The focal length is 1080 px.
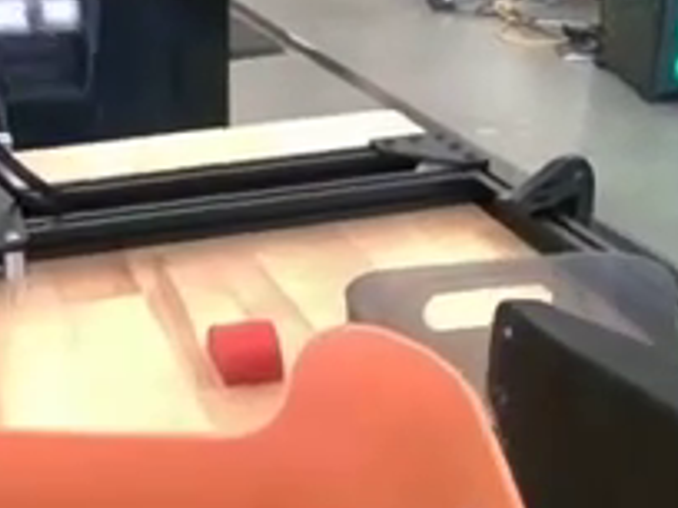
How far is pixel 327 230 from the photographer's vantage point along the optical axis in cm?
69.0

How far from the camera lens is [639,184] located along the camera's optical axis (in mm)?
3025

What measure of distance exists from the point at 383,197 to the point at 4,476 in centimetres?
40.0

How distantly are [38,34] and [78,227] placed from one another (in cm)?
31.7

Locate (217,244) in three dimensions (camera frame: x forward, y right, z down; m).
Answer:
(0.667, -0.076, -0.006)

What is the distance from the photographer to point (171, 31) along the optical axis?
2387 millimetres

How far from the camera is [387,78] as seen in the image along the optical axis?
3.710 meters

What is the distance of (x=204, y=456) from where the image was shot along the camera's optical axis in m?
0.365

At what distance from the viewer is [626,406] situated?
0.093 metres

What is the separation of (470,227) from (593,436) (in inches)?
24.11

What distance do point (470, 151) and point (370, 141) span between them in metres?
0.073

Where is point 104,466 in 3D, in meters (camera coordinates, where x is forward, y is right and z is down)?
(0.364, -0.080, 0.072)

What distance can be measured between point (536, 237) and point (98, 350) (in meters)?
0.277

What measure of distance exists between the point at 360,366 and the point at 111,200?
37.5 cm

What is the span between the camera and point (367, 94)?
354.9 cm

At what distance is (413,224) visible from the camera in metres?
0.707

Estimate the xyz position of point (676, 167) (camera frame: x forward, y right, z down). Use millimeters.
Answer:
(3157, 876, -241)

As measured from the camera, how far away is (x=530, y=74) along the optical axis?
3813 mm
